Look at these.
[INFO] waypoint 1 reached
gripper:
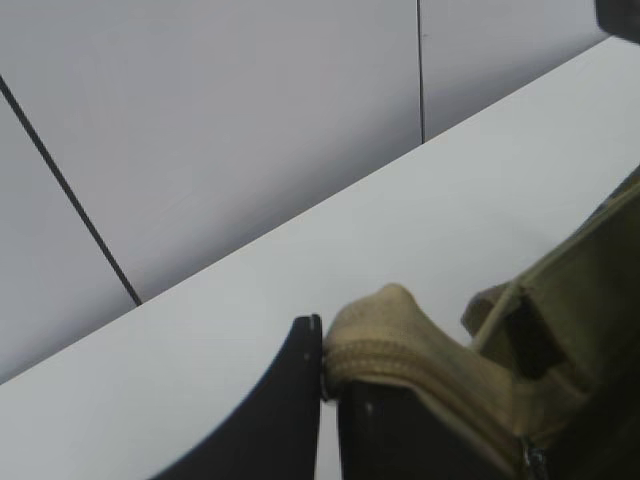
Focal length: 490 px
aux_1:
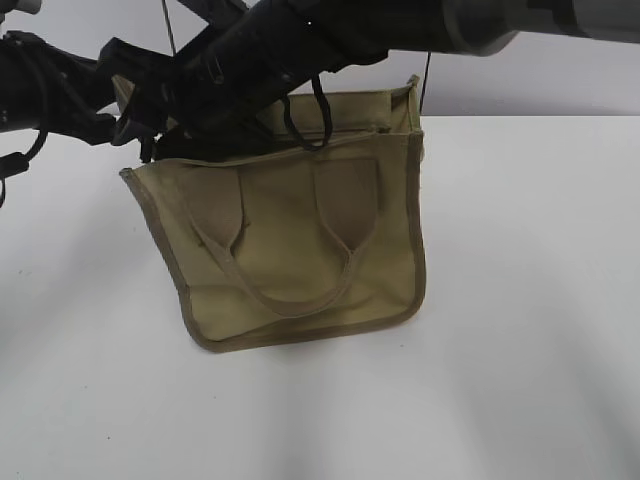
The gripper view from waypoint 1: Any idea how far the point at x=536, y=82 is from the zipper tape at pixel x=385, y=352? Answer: 606 mm
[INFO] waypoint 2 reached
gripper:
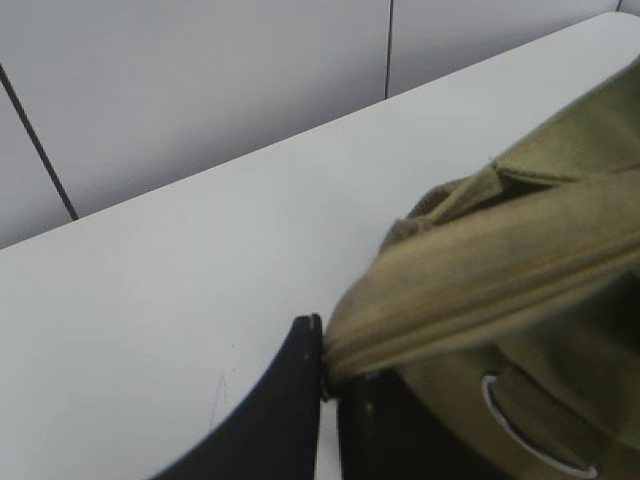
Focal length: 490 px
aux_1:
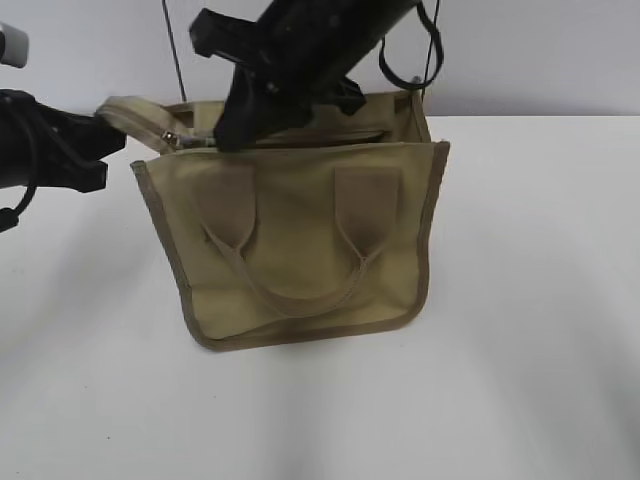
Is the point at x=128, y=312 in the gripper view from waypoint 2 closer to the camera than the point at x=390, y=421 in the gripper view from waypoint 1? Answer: no
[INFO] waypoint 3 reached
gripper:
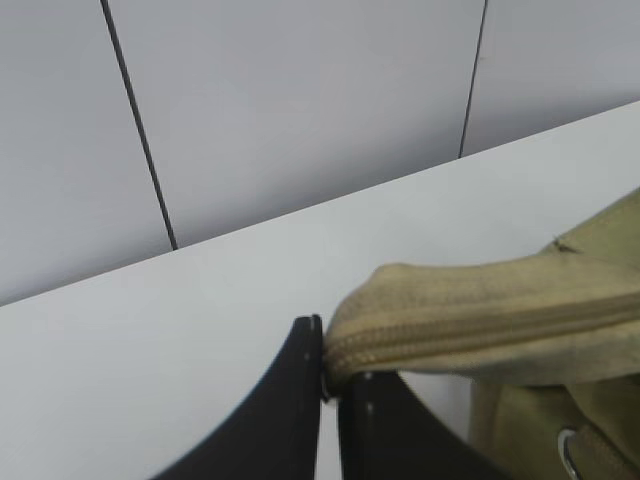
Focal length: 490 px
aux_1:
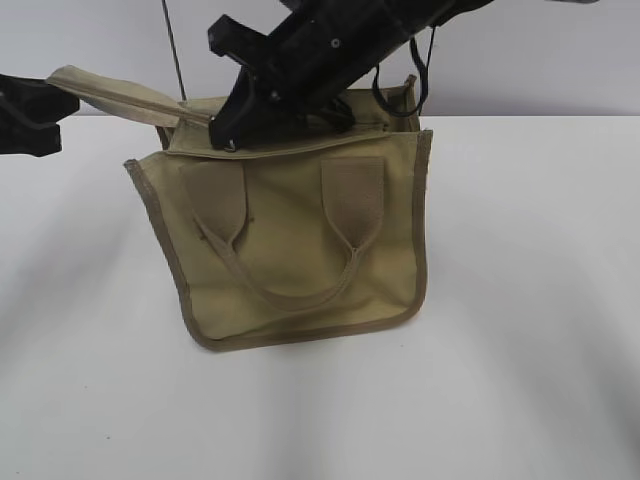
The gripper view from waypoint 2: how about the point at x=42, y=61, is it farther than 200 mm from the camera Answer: yes
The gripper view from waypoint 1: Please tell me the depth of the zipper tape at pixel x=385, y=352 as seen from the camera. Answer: 94 mm
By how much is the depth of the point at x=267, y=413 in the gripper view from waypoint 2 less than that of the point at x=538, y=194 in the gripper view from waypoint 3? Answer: 448 mm
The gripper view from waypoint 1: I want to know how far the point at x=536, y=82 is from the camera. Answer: 608 mm
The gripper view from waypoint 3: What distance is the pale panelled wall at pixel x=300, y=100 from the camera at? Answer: 483 mm
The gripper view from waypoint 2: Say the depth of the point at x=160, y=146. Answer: 471 mm
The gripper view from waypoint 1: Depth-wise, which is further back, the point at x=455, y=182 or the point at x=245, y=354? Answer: the point at x=455, y=182
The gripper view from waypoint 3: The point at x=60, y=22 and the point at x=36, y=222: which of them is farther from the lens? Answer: the point at x=36, y=222
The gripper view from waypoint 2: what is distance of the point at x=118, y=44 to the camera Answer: 398 mm
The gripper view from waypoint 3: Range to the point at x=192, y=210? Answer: 499 mm
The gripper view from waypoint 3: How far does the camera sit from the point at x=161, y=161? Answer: 456 mm
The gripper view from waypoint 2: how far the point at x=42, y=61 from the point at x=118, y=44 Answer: 57 mm
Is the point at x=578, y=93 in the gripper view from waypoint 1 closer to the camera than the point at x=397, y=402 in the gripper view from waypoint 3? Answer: no
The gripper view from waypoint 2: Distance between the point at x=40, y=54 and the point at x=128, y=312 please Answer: 205 mm
